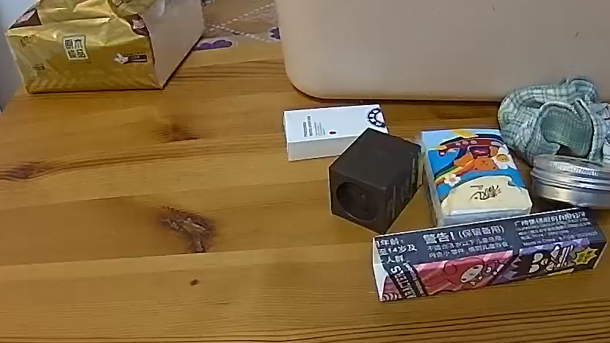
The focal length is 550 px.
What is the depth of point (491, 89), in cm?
34.0
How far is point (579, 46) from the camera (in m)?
0.311
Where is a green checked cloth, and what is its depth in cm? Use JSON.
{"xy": [562, 117], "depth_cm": 29.5}
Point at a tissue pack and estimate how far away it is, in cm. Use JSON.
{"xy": [97, 31], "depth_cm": 34.3}
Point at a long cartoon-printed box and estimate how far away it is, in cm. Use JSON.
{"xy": [542, 244], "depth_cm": 24.5}
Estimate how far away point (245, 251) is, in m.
0.272
